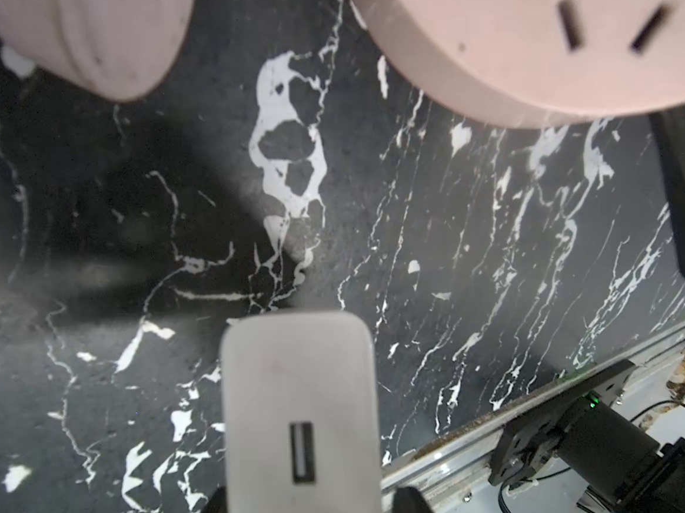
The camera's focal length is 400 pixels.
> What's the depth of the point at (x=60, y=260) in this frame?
Roughly 9.5 centimeters.
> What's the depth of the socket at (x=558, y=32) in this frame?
Roughly 6.7 centimeters.
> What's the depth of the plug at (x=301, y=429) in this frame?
Roughly 7.8 centimeters.
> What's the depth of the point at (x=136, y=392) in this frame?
Roughly 12.1 centimeters.
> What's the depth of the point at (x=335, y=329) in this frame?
Roughly 8.1 centimeters.
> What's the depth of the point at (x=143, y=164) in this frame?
Roughly 9.6 centimeters.
